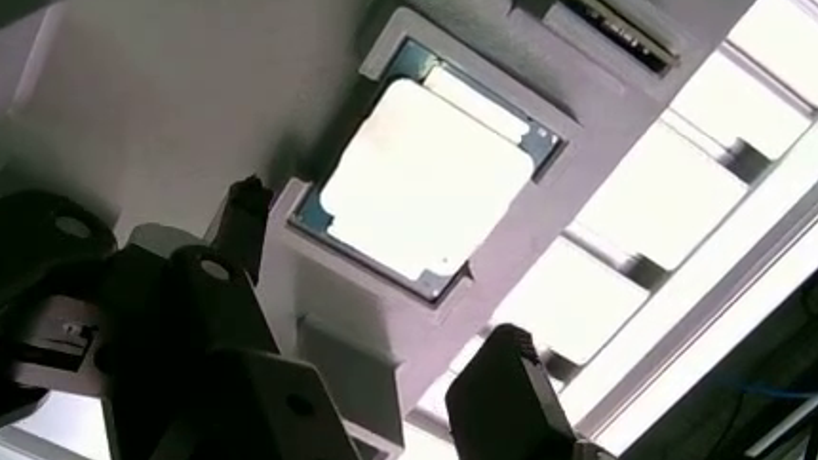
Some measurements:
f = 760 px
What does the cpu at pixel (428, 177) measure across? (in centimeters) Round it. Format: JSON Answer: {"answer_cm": 4}
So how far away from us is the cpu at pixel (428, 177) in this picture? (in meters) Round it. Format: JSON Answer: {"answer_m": 0.19}
